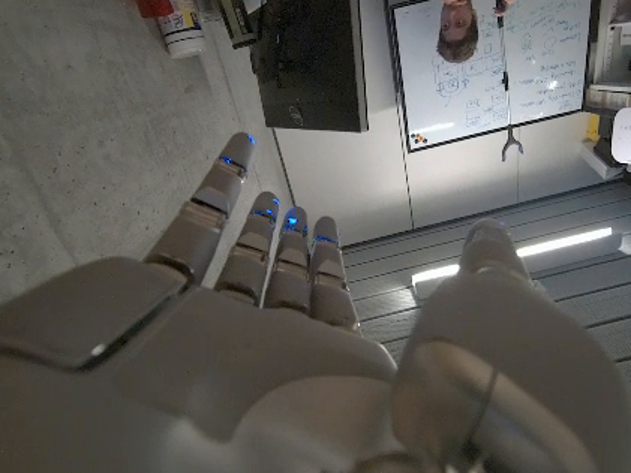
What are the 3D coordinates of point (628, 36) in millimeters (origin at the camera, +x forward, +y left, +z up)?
(1673, -1787, 1056)

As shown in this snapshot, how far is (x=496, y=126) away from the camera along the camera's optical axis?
1.957 metres

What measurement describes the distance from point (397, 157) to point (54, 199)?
2061mm

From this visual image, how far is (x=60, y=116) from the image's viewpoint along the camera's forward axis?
1.927 ft

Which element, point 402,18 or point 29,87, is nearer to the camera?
point 29,87

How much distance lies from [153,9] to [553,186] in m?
2.606

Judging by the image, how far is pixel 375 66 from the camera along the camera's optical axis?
2.063 metres

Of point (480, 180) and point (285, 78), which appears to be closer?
point (285, 78)

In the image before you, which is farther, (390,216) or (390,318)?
(390,216)

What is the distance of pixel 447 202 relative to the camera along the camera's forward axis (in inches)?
94.06

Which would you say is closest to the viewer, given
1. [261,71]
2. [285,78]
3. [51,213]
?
[51,213]

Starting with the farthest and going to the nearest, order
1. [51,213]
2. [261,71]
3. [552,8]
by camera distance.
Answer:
[552,8], [261,71], [51,213]

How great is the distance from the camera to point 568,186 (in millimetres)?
2275

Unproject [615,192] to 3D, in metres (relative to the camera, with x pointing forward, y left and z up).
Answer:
(2.172, -2.197, 0.299)

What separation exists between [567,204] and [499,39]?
1224 mm

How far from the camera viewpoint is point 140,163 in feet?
2.512

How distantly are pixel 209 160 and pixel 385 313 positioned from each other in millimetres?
1236

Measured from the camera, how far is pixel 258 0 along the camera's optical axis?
1182mm

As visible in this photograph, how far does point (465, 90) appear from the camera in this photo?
73.98 inches

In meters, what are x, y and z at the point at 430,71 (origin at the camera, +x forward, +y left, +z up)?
(1.851, -0.680, 0.892)

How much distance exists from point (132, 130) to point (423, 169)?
1.934m

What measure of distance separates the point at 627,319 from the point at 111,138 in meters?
2.013

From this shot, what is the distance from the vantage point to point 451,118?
1955mm
